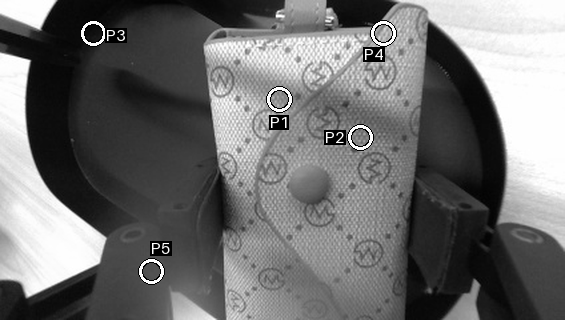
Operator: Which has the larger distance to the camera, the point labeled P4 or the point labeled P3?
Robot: the point labeled P3
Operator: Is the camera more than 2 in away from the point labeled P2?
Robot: yes
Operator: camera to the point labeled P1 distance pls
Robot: 2.9 in
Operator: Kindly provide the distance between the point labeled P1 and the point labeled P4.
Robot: 1.1 in
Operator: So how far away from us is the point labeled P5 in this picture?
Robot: 2.2 in
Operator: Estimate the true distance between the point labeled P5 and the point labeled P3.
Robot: 9.3 in
